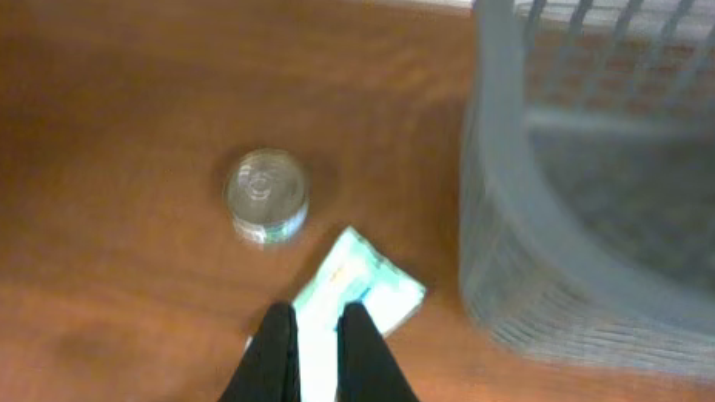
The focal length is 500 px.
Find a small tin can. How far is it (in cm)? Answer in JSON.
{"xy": [267, 180], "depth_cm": 44.8}
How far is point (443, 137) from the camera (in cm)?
50.9
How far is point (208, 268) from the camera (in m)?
0.44
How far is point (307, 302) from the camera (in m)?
0.40
